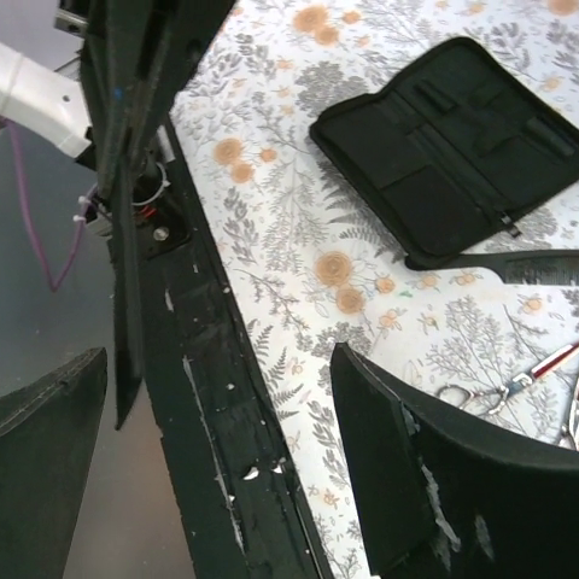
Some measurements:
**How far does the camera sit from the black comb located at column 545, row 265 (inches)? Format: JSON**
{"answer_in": 17.7}

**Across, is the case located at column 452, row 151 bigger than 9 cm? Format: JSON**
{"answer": true}

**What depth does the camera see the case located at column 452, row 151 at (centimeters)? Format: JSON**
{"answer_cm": 50.6}

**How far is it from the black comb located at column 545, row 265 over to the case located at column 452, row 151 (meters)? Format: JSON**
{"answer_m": 0.152}

